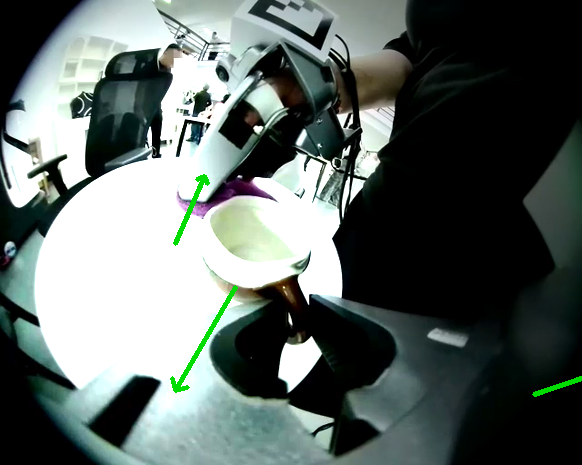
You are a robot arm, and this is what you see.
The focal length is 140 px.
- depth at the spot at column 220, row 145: 7.4 centimetres
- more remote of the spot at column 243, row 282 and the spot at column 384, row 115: the spot at column 384, row 115
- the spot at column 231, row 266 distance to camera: 9.1 centimetres
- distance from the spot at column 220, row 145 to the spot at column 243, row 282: 9.4 centimetres
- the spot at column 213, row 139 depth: 7.0 centimetres
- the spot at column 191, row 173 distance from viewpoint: 7.9 centimetres
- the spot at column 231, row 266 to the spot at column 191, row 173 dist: 7.3 centimetres
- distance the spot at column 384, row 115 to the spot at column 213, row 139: 501.1 centimetres
